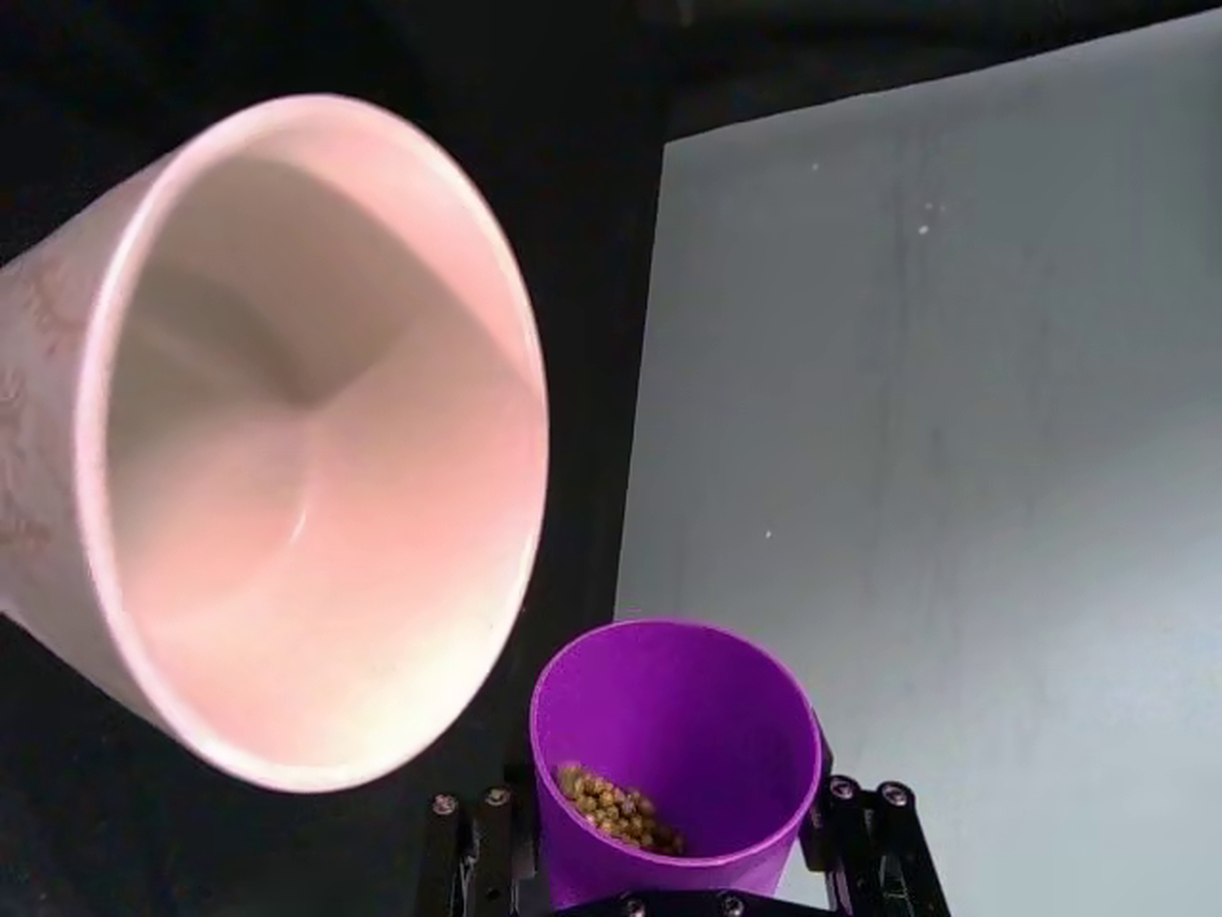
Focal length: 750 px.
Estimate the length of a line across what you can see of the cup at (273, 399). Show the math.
Actual size ~ 11.3 cm
Endpoints: (273, 102), (273, 788)
Size in the image = 788 - 102 = 686 px
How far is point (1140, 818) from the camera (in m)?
0.590
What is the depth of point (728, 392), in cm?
80.4
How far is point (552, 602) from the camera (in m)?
0.401
